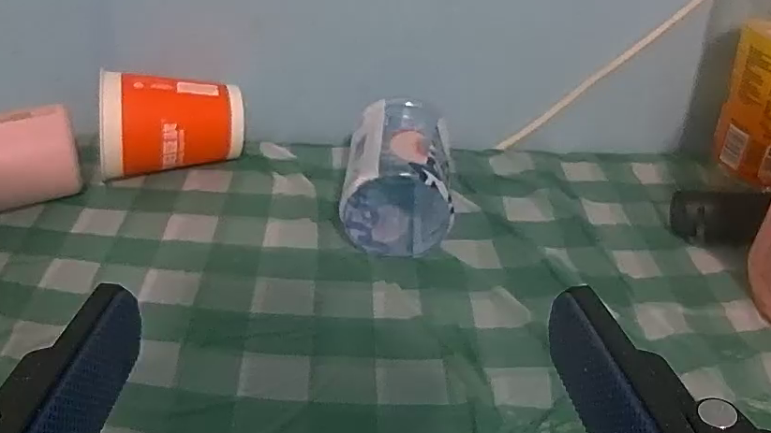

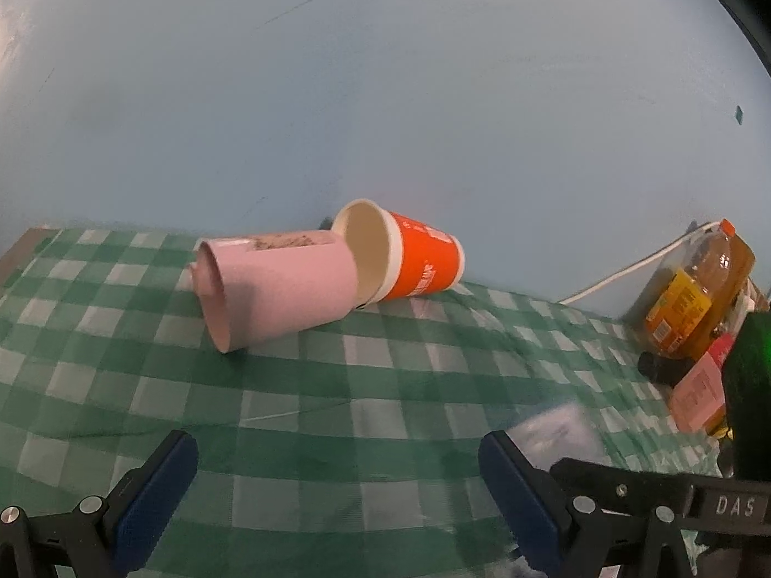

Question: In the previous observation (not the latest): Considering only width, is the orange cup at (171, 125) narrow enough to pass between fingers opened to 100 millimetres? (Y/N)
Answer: Y

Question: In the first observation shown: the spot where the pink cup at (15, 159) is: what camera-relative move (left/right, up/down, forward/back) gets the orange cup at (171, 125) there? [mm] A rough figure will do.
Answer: left by 106, down by 25 and back by 51

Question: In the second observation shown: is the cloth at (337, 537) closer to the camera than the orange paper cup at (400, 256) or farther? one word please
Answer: closer

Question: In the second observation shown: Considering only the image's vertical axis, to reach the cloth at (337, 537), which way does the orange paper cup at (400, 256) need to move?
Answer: down

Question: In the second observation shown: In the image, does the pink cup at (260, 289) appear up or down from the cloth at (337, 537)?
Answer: up

